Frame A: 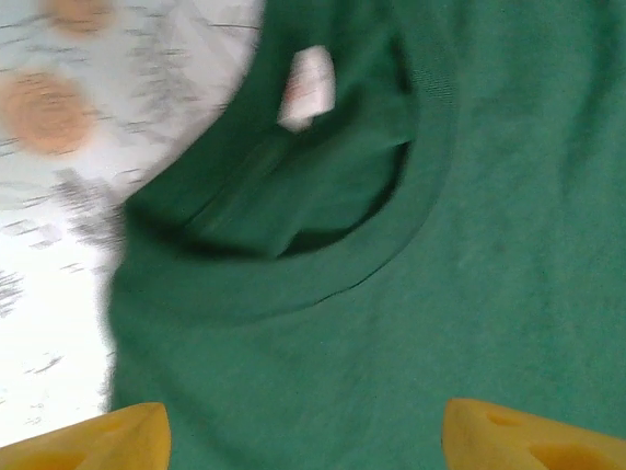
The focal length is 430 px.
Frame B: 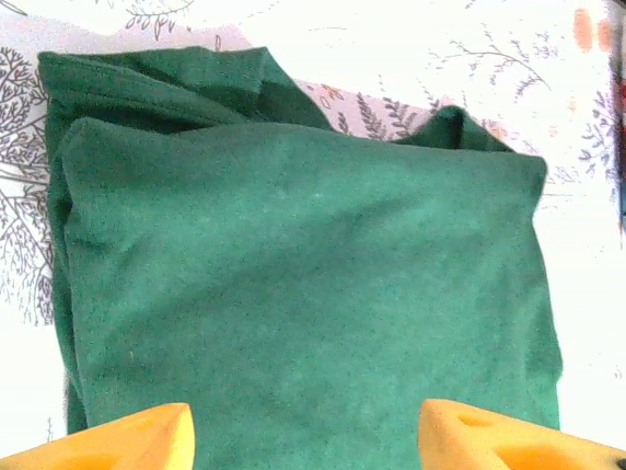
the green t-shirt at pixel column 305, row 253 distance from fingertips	8 centimetres
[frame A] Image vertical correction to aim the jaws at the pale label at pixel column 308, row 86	up
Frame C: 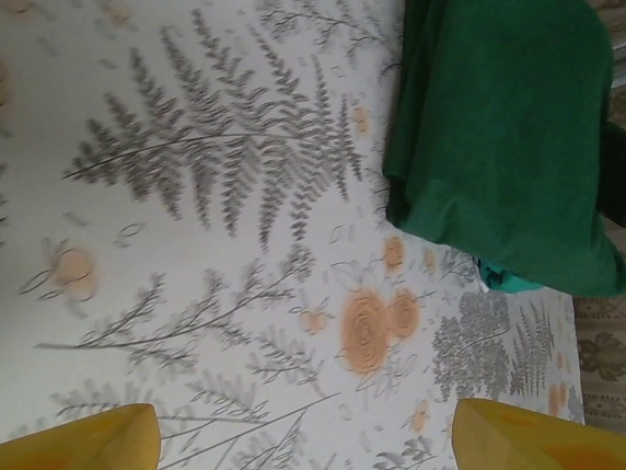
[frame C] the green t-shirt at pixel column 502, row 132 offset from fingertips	right: 13 centimetres, up: 3 centimetres, forward: 21 centimetres
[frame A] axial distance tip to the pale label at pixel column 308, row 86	13 centimetres
